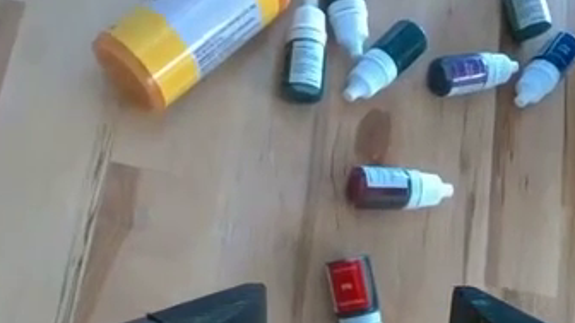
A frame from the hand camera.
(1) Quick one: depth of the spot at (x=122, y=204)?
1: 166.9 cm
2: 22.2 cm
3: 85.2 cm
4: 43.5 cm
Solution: 2
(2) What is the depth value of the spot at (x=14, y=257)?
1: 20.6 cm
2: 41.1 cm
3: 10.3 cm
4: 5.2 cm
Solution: 1
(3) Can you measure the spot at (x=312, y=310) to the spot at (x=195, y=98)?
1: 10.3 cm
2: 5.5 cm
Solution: 1
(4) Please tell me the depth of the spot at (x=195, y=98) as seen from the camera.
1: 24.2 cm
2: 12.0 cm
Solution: 1
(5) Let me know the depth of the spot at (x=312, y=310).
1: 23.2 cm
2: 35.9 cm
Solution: 1
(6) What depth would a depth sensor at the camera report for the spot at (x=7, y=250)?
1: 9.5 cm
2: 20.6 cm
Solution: 2
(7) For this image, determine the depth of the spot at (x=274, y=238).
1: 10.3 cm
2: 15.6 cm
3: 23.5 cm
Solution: 3
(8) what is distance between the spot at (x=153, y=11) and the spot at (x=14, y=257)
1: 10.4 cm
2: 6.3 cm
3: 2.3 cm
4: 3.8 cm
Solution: 1
